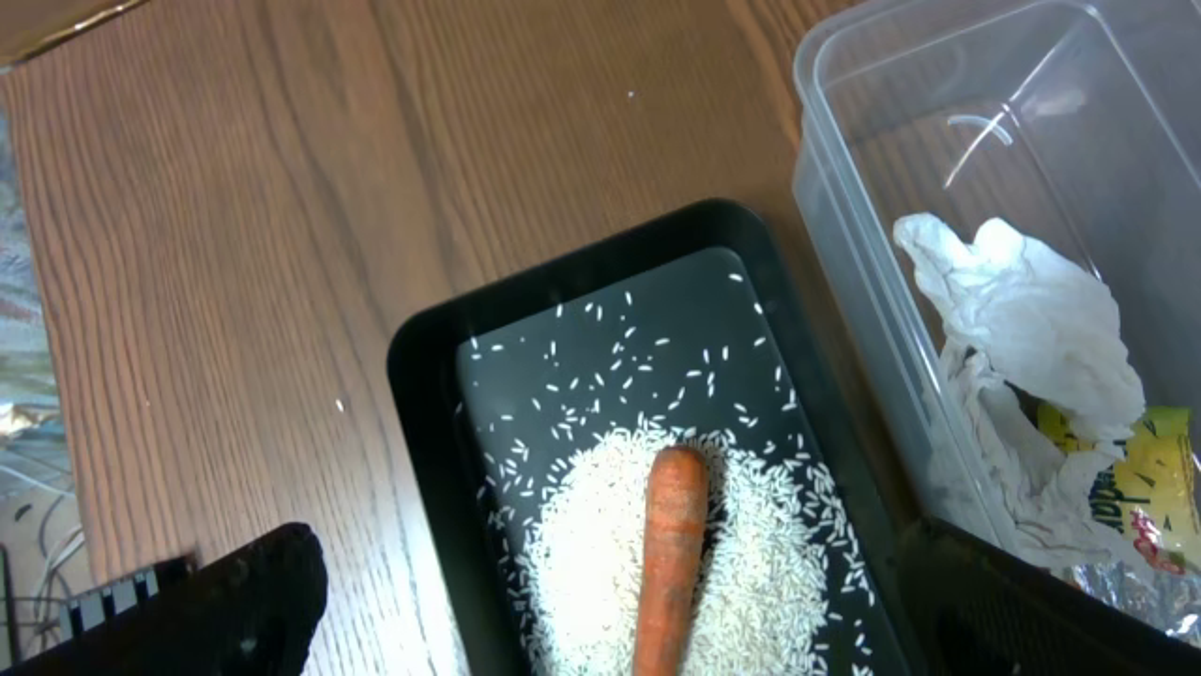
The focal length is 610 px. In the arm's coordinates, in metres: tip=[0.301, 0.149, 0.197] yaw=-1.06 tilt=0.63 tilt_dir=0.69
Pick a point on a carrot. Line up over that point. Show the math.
Carrot: pixel (678, 489)
Going straight down, the gripper lands at: (652, 481)
Offset right in the image ≈ 0.012 m
Offset up in the image ≈ -0.003 m
Image right, in the arm's axes = (cos(yaw), sin(yaw)) = (cos(-1.06), sin(-1.06)) = (0.489, -0.872)
Image up, in the arm's axes = (-sin(yaw), cos(yaw)) = (0.872, 0.489)
Move = offset right · image right + offset up · image up = 0.012 · (0.489, -0.872) + (-0.003) · (0.872, 0.489) = (0.003, -0.012) m
New position = tip + move = (0.301, 0.149) + (0.003, -0.012) = (0.304, 0.137) m
Distance to move = √(0.003² + (-0.012)²) = 0.012 m
Lined up to begin with (within 0.02 m)? 0.012 < 0.02, so yes
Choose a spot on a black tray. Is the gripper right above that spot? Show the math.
Black tray: pixel (668, 261)
Going straight down, the gripper lands at: (652, 481)
Offset right in the image ≈ 0.007 m
Offset up in the image ≈ 0.107 m
Image right, in the arm's axes = (cos(yaw), sin(yaw)) = (cos(-1.06), sin(-1.06)) = (0.489, -0.872)
Image up, in the arm's axes = (-sin(yaw), cos(yaw)) = (0.872, 0.489)
Move = offset right · image right + offset up · image up = 0.007 · (0.489, -0.872) + 0.107 · (0.872, 0.489) = (0.097, 0.046) m
New position = tip + move = (0.301, 0.149) + (0.097, 0.046) = (0.398, 0.195) m
Distance to move = √(0.097² + 0.046²) = 0.107 m
Lined up (within 0.02 m)? 0.107 ≥ 0.02, so no
